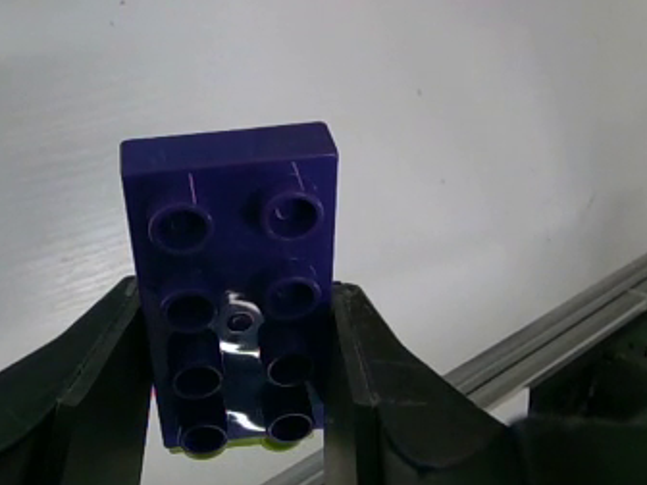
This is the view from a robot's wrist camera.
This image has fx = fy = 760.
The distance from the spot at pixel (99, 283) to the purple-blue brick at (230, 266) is 22.4 cm.
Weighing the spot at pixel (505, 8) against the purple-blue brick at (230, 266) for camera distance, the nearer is the purple-blue brick at (230, 266).
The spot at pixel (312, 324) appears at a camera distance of 12.8 cm.
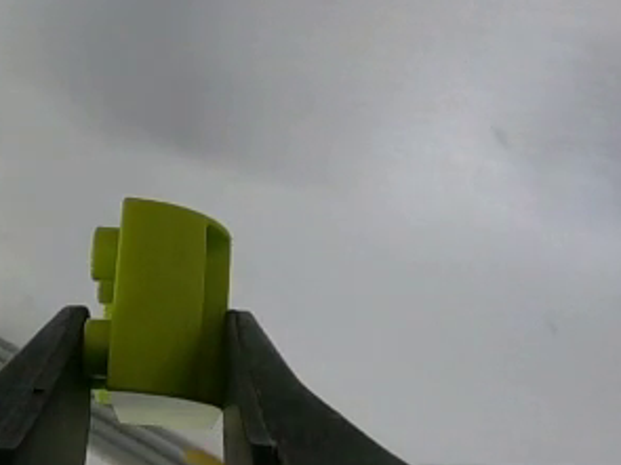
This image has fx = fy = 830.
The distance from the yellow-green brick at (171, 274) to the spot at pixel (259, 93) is 17.2 cm.
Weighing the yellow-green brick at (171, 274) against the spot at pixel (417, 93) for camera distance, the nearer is the yellow-green brick at (171, 274).
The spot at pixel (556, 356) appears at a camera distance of 27.2 cm.
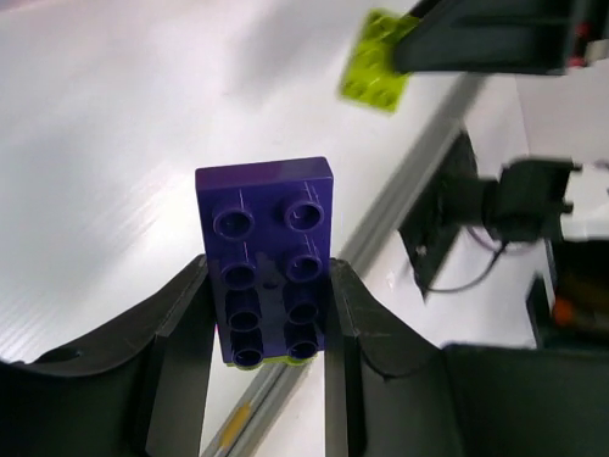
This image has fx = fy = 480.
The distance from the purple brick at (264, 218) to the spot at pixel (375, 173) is 40.2 cm.
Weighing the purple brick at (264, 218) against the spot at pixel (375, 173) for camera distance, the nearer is the purple brick at (264, 218).
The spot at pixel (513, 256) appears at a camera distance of 83.9 cm.
